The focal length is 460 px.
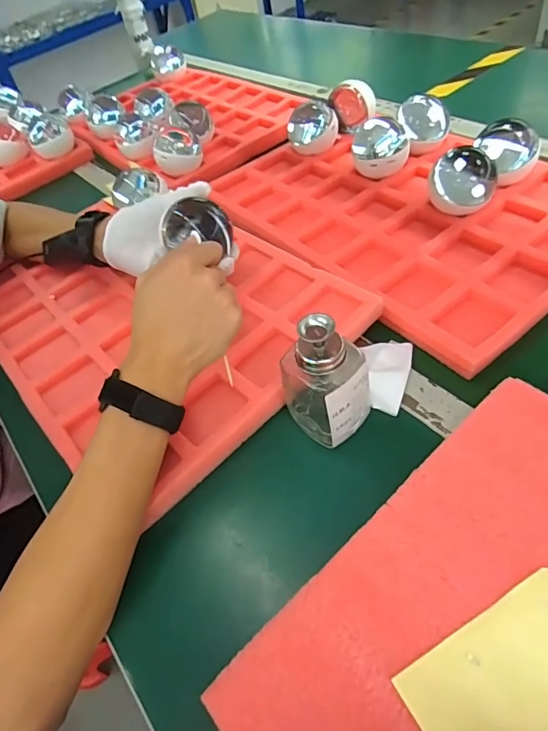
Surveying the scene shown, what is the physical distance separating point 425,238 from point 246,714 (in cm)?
48.8

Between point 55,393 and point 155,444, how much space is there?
186mm

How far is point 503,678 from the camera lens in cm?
25.8

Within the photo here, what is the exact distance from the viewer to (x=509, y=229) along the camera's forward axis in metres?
0.520

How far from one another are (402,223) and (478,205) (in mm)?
88

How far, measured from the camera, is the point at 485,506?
0.320 m

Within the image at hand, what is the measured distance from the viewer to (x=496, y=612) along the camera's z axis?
27.9cm

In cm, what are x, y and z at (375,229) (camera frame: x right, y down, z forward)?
(12.6, -16.9, 57.3)

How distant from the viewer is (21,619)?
12.04 inches

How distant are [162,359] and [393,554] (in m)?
0.221

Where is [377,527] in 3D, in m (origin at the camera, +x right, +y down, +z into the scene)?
(0.073, 0.115, 0.329)

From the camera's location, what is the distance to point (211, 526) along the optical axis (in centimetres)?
39.8

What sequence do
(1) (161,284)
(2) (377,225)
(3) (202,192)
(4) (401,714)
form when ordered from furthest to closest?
1. (2) (377,225)
2. (3) (202,192)
3. (1) (161,284)
4. (4) (401,714)

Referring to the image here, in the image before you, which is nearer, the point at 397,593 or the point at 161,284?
the point at 397,593

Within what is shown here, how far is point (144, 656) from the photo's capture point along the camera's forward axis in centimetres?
35.1

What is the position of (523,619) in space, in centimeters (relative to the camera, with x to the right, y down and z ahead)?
(14.8, 15.1, 27.4)

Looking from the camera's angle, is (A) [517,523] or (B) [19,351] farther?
(B) [19,351]

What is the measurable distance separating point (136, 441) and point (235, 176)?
0.520m

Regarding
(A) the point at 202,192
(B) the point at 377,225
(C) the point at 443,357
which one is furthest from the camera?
(B) the point at 377,225

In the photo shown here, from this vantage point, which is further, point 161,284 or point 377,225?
point 377,225

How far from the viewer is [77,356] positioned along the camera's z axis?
20.03 inches

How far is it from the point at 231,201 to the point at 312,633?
555 millimetres

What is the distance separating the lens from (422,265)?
51.3 centimetres
